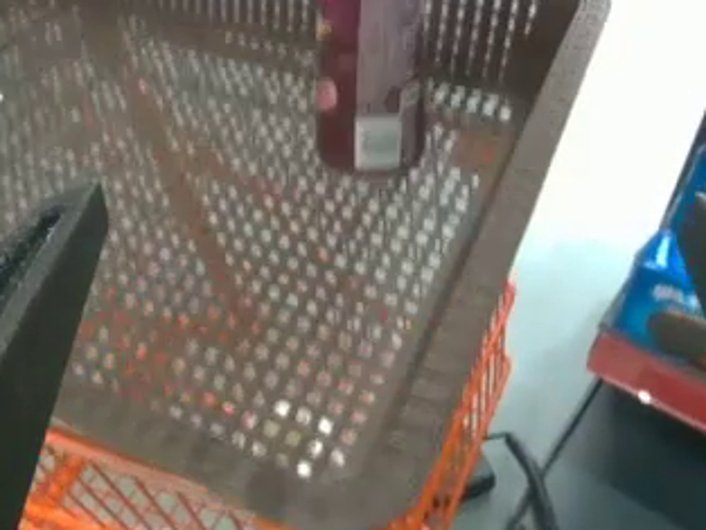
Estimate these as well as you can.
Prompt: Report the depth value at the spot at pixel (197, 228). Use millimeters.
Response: 419

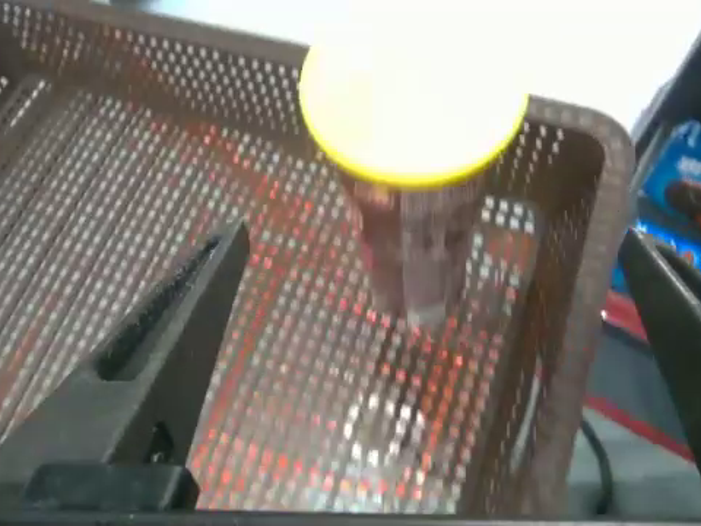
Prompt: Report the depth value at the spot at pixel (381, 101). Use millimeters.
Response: 137

